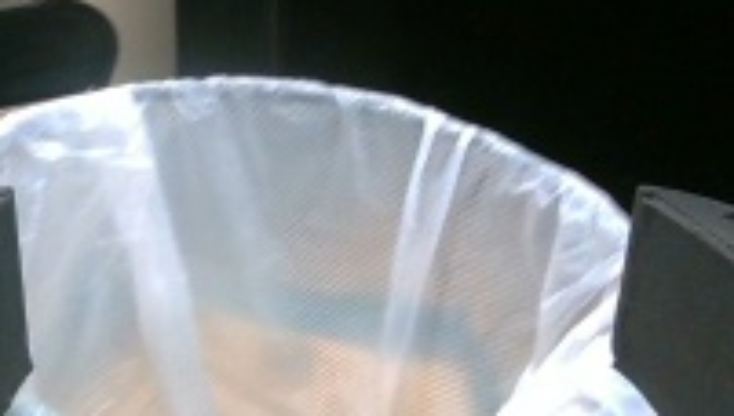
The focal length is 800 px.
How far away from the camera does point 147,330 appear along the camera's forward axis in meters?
0.345

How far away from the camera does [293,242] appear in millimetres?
380

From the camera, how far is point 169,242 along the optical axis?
348 millimetres

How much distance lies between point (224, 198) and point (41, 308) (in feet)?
0.329

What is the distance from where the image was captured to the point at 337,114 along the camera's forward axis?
356 millimetres

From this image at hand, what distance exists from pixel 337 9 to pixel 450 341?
1.408 meters

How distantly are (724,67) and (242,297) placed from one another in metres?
1.117

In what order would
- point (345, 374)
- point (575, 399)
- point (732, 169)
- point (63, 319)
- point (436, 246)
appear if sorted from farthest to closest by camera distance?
point (732, 169) > point (345, 374) > point (436, 246) > point (63, 319) > point (575, 399)

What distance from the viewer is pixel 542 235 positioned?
0.309 m

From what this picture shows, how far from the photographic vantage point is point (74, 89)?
1074mm

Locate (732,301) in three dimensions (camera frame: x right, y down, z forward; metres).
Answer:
(0.037, 0.009, 0.089)

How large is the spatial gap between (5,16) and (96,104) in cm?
68.4

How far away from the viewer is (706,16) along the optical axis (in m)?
1.286

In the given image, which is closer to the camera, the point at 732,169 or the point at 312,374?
the point at 312,374

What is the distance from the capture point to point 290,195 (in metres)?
0.370

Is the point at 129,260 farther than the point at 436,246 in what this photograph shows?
No

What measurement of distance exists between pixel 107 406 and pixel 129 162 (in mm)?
108

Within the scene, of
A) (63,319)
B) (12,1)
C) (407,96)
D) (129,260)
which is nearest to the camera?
(63,319)

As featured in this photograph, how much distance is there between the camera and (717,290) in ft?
0.297

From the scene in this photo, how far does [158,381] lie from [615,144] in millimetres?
1212

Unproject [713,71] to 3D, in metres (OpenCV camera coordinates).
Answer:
(0.525, -0.213, 1.309)

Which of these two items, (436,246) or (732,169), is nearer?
(436,246)

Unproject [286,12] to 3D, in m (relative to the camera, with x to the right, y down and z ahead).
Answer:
(-0.177, -0.421, 1.692)
